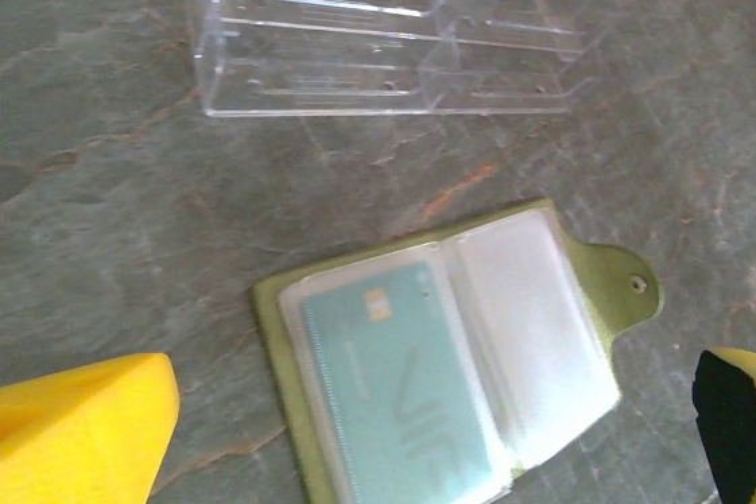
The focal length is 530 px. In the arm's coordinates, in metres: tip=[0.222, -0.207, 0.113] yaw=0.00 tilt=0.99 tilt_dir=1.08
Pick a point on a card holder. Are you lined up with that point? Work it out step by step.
Card holder: pixel (619, 279)
Going straight down, the gripper lands at: (253, 386)
Gap right in the image ≈ 0.176 m
Gap up in the image ≈ 0.051 m
Image right, in the arm's axes = (cos(yaw), sin(yaw)) = (cos(0.00), sin(0.00)) = (1.000, 0.000)
Image up, in the arm's axes = (-sin(yaw), cos(yaw)) = (0.000, 1.000)
Move = gap right · image right + gap up · image up = 0.176 · (1.000, 0.000) + 0.051 · (0.000, 1.000) = (0.176, 0.051) m
Target = tip + move = (0.222, -0.207) + (0.176, 0.051) = (0.398, -0.156) m
Length of the move = √(0.176² + 0.051²) = 0.183 m
Lined up (within 0.02 m)? 0.183 ≥ 0.02, so no
